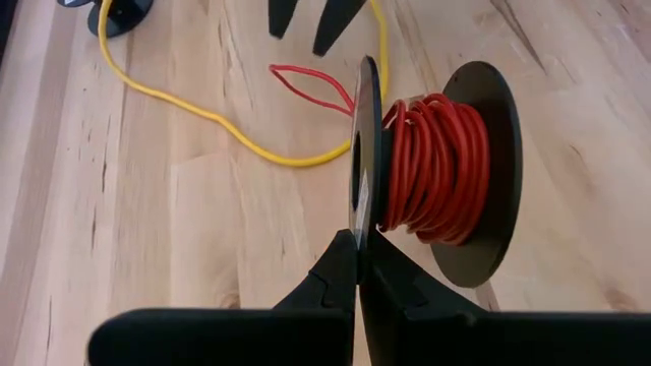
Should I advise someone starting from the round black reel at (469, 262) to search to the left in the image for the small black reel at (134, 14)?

yes

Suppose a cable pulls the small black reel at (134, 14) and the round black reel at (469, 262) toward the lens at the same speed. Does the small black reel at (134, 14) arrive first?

no

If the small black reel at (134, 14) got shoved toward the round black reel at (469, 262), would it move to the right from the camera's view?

yes

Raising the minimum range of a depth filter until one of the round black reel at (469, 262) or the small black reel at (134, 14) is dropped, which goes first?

the round black reel

